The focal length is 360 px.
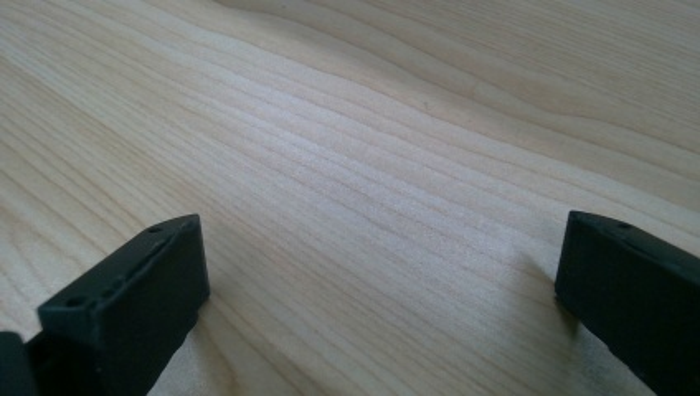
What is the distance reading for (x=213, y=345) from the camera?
0.295ft

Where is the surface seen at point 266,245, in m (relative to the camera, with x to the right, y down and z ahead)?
(-0.023, 0.013, 0.102)

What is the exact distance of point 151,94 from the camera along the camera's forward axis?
127mm

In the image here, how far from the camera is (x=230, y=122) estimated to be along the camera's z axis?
121 mm

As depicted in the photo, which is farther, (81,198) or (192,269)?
(81,198)

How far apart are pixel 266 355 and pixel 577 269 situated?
0.246ft

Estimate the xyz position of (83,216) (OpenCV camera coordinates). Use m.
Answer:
(-0.079, 0.006, 0.105)

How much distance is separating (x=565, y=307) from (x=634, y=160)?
0.06m

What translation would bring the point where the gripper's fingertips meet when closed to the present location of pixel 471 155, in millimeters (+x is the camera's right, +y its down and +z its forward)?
(30, -20, 3)

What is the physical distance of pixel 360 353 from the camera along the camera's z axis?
89 millimetres

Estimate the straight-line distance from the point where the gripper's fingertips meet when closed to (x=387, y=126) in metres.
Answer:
0.03

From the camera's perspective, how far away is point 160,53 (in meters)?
0.14

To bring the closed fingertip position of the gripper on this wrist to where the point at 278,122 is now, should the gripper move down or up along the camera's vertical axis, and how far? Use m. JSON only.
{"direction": "up", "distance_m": 0.032}

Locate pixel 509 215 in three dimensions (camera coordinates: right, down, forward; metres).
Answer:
(0.047, 0.005, 0.106)

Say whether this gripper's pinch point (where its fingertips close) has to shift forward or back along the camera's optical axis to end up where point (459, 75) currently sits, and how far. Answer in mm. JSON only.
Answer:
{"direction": "forward", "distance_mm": 18}

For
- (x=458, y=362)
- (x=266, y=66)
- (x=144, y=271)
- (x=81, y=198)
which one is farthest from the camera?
(x=266, y=66)

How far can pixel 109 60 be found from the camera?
0.13 meters

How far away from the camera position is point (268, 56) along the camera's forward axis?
0.443 ft

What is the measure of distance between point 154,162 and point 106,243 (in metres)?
0.03

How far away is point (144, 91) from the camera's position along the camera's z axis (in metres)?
0.13

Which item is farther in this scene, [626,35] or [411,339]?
[626,35]

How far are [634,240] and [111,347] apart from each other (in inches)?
3.57

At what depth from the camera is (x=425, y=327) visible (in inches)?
3.61

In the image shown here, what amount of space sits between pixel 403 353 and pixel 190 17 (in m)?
0.15

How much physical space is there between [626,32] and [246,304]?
0.17m

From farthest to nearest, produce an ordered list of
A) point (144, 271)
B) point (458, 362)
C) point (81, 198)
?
point (81, 198), point (458, 362), point (144, 271)

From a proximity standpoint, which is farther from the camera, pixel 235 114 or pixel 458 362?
pixel 235 114
